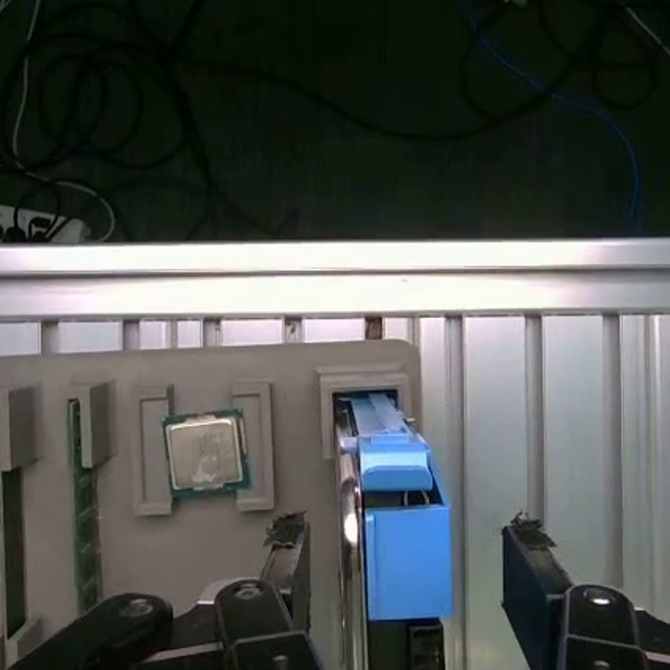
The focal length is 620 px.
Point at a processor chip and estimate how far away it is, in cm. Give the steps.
Location: (206, 455)
Opposite edges: (202, 415), (210, 492)
Apparent size = sqrt((210 - 202)^2 + (492 - 415)^2) = 77 px
True size: about 3.5 cm
Distance = focal length * true size / apparent size = 620 * 3.5 / 77 = 28.2 cm
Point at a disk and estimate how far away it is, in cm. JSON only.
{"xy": [401, 519], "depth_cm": 14.8}
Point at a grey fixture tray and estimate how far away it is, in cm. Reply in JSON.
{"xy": [54, 389], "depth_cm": 29.1}
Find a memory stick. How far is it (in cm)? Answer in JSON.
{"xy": [85, 513], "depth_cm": 27.9}
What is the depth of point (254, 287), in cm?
30.7
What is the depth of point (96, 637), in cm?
9.4
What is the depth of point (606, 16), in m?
1.156
